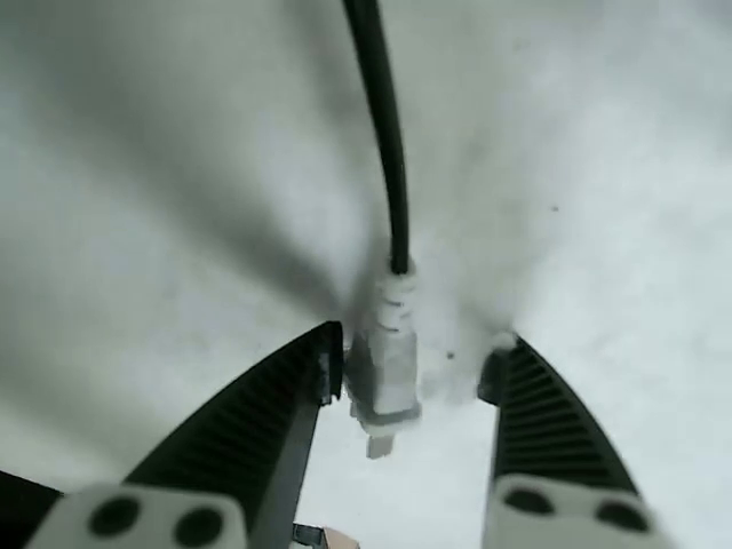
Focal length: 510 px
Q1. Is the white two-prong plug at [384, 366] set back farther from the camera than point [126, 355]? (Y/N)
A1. N

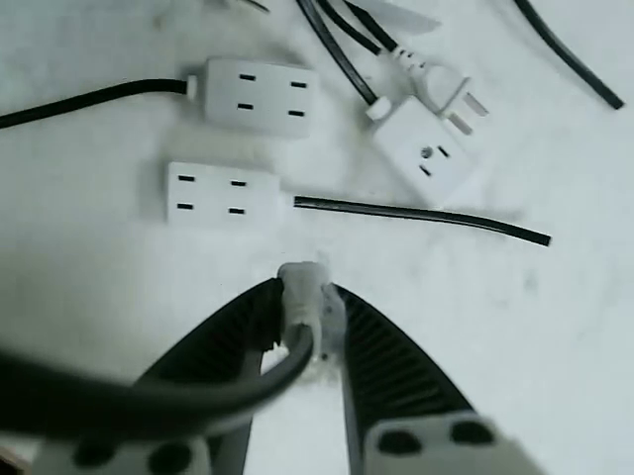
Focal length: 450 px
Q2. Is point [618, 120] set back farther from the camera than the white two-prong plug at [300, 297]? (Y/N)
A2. Y

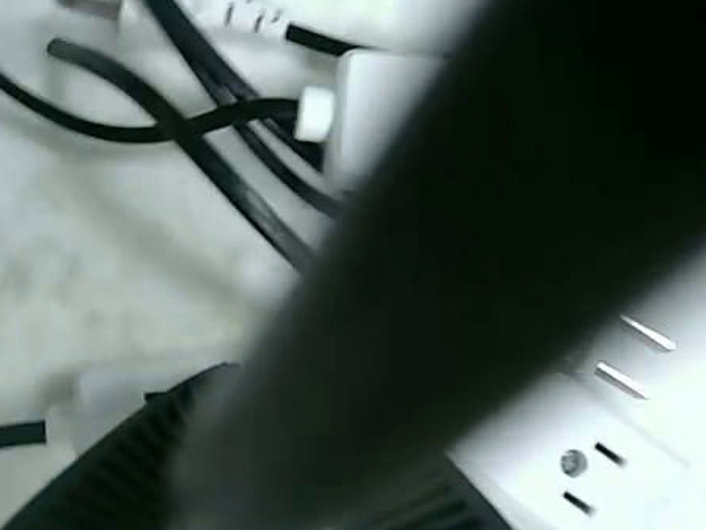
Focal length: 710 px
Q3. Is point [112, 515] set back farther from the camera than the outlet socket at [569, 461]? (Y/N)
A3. N

